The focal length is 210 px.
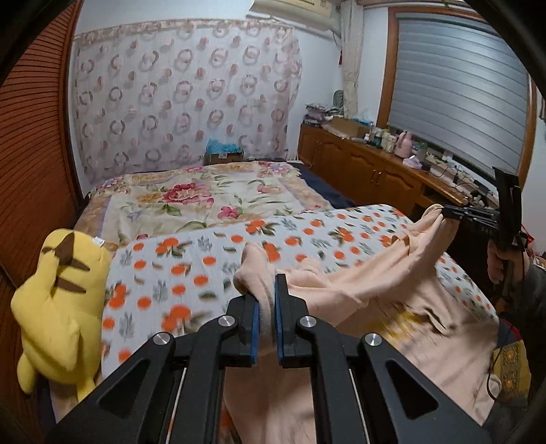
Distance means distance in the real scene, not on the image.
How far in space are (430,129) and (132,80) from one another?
2.648 metres

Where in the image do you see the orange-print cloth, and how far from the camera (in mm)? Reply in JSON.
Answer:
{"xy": [212, 259], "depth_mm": 313}

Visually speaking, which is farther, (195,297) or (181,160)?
(181,160)

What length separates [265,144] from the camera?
212.2 cm

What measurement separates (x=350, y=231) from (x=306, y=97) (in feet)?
7.210

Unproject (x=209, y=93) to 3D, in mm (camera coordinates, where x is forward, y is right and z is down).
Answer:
(1612, -544, -1267)

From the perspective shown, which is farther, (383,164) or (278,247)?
(383,164)

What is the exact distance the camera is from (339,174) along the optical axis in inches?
72.74

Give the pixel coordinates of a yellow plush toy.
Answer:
[57, 307]

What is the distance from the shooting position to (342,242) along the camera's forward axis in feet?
1.230

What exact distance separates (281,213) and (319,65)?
206.8 cm

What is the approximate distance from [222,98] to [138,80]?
0.844 m

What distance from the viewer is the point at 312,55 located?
1707mm

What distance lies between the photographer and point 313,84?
193.6 centimetres

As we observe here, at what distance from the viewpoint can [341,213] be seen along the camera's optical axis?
45.6cm

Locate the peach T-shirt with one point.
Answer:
(392, 301)

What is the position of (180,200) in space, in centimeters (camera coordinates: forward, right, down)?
(94.4, -41.9, -14.0)

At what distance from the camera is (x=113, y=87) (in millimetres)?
1148

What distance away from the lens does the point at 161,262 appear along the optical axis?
0.964 ft

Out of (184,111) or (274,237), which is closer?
(274,237)
